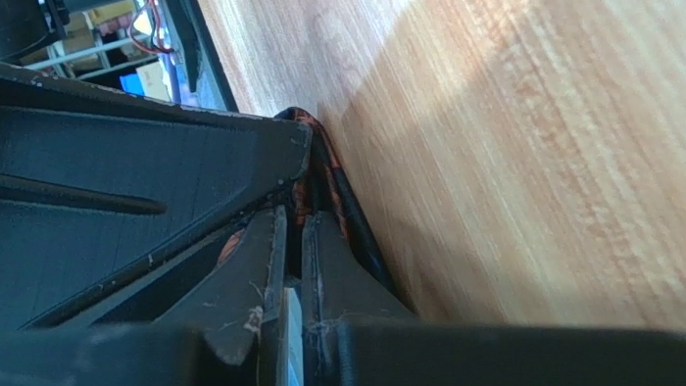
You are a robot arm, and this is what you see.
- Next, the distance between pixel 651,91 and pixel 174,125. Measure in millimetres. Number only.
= 106
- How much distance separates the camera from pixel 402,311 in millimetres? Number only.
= 88
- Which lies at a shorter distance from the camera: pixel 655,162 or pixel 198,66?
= pixel 655,162
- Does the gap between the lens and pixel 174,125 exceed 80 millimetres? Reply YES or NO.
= YES
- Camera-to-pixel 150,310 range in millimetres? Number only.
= 127
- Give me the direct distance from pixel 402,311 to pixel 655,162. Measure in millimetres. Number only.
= 42
